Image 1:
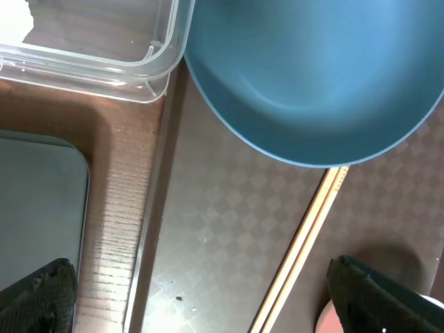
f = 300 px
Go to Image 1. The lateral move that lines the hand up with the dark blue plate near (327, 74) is 10.7 cm to the right.
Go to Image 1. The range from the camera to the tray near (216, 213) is 25.1 cm.
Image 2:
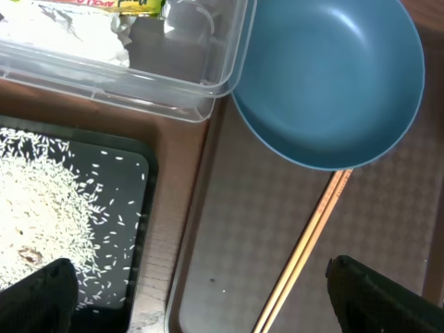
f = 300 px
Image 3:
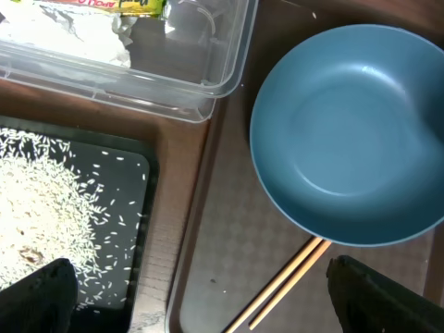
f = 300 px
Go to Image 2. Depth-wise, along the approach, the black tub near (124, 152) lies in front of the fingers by 21.0 cm.
